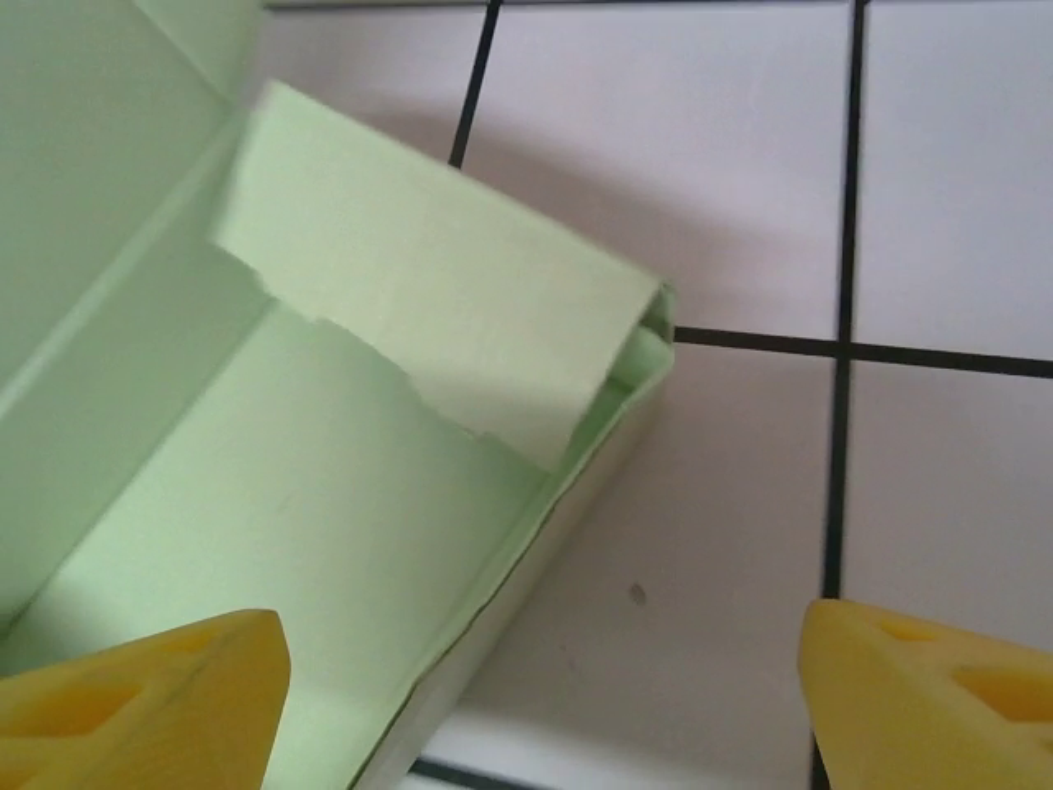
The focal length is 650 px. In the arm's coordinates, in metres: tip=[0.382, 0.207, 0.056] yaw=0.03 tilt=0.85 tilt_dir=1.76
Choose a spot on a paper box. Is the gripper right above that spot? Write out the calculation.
Paper box: pixel (320, 385)
Where the gripper would land: (578, 644)
Offset right in the image ≈ -0.063 m
Offset up in the image ≈ 0.062 m
Image right, in the arm's axes = (cos(yaw), sin(yaw)) = (cos(0.03), sin(0.03)) = (1.000, 0.030)
Image up, in the arm's axes = (-sin(yaw), cos(yaw)) = (-0.030, 1.000)
Move = offset right × image right + offset up × image up = -0.063 × (1.000, 0.030) + 0.062 × (-0.030, 1.000) = (-0.065, 0.060) m
New position = tip + move = (0.382, 0.207) + (-0.065, 0.060) = (0.317, 0.267) m
Distance to move = √((-0.065)² + 0.060²) = 0.088 m
Lined up (within 0.02 m)? 0.088 ≥ 0.02, so no
